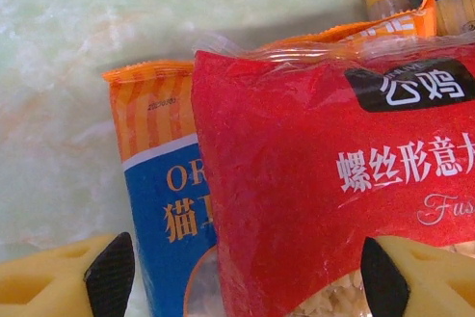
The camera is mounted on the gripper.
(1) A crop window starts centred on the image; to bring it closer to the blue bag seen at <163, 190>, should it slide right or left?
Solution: left
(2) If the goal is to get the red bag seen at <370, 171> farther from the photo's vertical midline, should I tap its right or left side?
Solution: left
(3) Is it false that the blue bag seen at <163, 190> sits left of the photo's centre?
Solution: no
